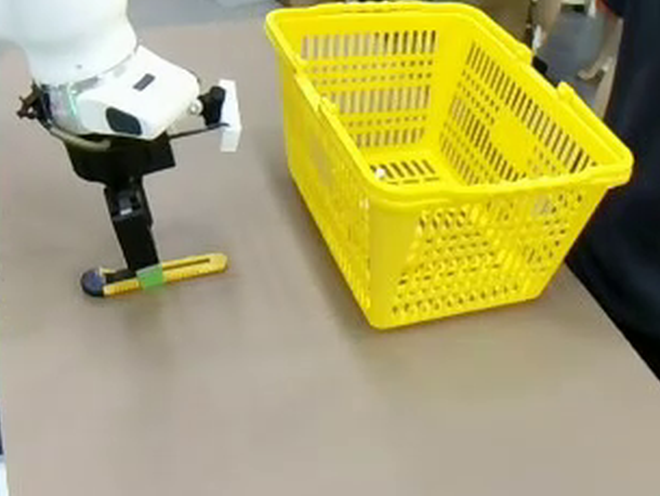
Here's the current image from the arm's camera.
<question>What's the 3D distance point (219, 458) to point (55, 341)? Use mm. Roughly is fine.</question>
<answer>201 millimetres</answer>
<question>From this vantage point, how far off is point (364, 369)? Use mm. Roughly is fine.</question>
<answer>701 millimetres</answer>
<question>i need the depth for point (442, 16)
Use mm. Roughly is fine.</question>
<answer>874 millimetres</answer>
